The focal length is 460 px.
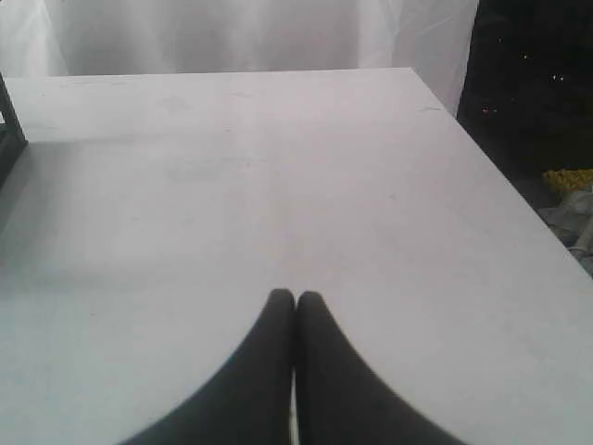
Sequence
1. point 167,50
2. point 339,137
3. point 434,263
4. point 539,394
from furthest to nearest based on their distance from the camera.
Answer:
point 167,50
point 339,137
point 434,263
point 539,394

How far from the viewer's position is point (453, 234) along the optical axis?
0.37 meters

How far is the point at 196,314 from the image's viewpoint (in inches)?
12.26

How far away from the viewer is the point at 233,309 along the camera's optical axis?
0.31 meters

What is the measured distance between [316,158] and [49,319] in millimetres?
283

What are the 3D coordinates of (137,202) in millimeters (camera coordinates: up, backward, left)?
(-1, -428, 147)

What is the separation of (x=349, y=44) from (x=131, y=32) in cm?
34.5

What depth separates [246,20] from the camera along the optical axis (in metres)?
0.72

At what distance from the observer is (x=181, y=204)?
422 millimetres

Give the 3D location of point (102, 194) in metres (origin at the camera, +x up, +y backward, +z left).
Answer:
(0.007, -0.442, 0.186)

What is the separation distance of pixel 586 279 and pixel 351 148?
0.820 feet

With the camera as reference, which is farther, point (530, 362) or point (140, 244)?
point (140, 244)

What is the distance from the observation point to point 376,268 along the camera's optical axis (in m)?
0.34

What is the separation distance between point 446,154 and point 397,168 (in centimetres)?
6.0

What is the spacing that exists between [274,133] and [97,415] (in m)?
0.35

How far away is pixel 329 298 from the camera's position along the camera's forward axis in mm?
318

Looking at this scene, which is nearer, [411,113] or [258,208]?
[258,208]

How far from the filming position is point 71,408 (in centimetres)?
25.9

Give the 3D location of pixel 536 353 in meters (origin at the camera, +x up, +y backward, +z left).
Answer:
(-0.091, -0.276, -0.145)

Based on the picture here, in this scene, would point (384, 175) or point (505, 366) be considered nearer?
point (505, 366)

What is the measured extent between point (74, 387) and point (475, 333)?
0.24 meters

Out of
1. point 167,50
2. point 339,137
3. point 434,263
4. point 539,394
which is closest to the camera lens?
point 539,394

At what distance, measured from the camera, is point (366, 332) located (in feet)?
0.96
